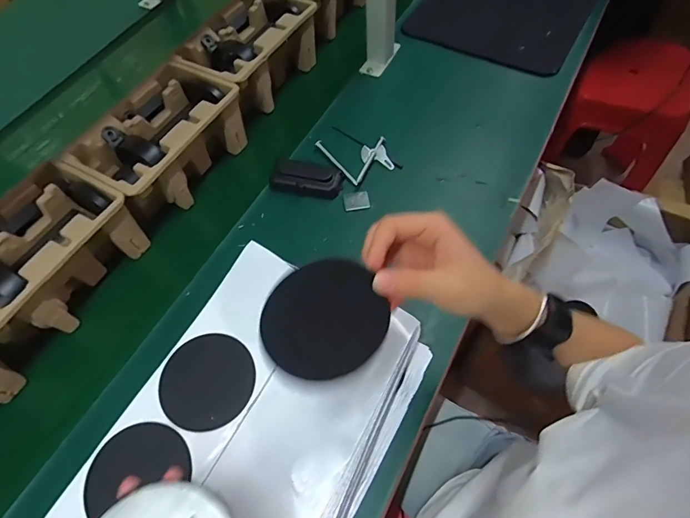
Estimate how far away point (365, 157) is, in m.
0.632
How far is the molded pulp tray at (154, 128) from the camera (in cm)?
61.4
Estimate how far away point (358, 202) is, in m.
0.603
